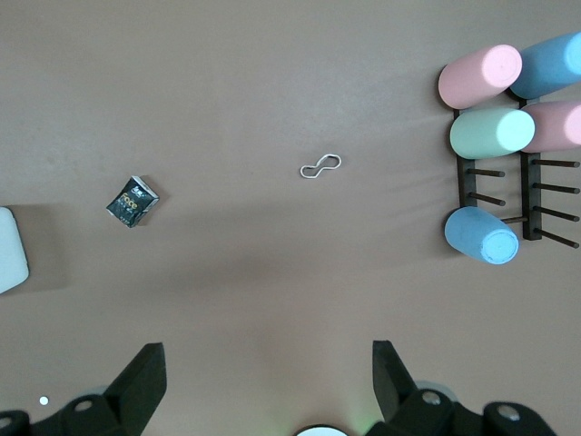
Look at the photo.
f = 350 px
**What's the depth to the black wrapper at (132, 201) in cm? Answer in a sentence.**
The black wrapper at (132, 201) lies at roughly 57.7 cm from the camera.

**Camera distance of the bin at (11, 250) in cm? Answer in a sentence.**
The estimated depth of the bin at (11, 250) from the camera is 59.1 cm.

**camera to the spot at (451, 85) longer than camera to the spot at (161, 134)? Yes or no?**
no

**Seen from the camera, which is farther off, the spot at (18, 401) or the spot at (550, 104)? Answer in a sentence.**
Of the spot at (18, 401) and the spot at (550, 104), the more remote from the camera is the spot at (18, 401).

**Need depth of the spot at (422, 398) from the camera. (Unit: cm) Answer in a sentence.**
From where the picture was taken, the spot at (422, 398) is about 10.3 cm away.

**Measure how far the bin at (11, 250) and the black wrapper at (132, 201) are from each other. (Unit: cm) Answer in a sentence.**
The distance separating the bin at (11, 250) and the black wrapper at (132, 201) is roughly 23.0 cm.

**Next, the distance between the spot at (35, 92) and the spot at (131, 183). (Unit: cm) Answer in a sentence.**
The direct distance between the spot at (35, 92) and the spot at (131, 183) works out to 21.5 cm.

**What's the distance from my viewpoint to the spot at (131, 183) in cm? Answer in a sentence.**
From the look of it, the spot at (131, 183) is 57.6 cm from the camera.

